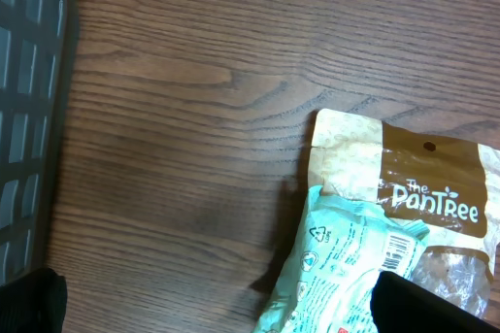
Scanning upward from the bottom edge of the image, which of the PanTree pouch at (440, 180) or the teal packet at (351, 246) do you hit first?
the teal packet
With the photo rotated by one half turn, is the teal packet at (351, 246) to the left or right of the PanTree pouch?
right
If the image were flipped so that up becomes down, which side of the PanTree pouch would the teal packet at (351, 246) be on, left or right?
left
